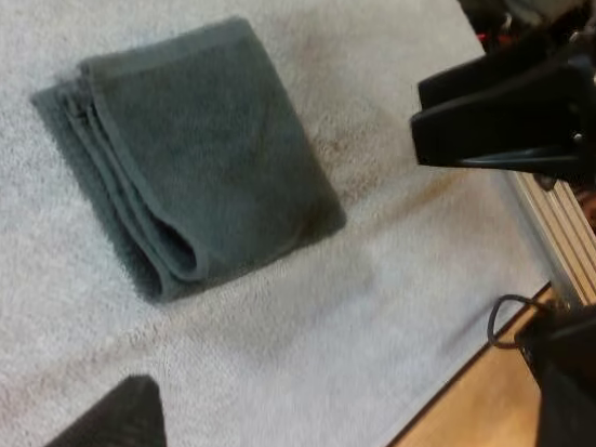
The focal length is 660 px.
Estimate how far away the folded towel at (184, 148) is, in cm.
39.5
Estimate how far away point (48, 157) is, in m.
0.35
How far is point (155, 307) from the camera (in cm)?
35.5
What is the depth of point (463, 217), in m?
0.54
